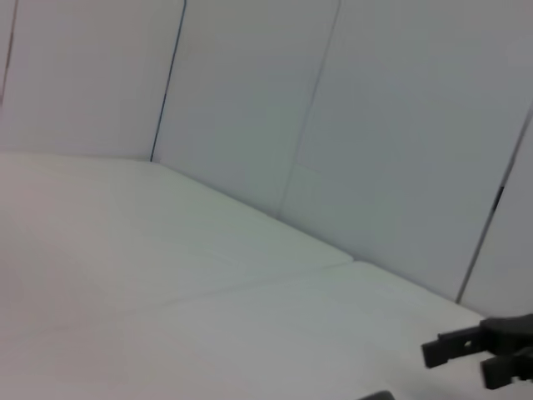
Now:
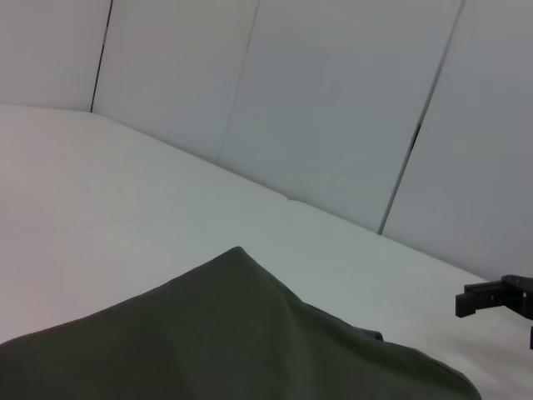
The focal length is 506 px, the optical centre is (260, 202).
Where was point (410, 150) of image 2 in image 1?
[492, 213]
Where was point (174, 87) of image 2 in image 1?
[235, 139]
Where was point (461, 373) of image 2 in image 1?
out of view
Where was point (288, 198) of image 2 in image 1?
[354, 257]
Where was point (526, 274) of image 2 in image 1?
out of view
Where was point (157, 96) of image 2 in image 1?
[218, 146]
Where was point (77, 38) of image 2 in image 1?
[141, 90]
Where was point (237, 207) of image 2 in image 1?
[305, 272]
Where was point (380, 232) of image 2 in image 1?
[458, 301]
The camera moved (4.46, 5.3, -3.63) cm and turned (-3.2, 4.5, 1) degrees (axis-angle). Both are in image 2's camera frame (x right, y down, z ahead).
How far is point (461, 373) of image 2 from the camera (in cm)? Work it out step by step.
Same point in image 1: out of view, so can't triangulate
Depth ≈ 45.4 cm
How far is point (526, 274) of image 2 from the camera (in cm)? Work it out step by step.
Same point in image 1: out of view, so can't triangulate
Depth ≈ 77.6 cm
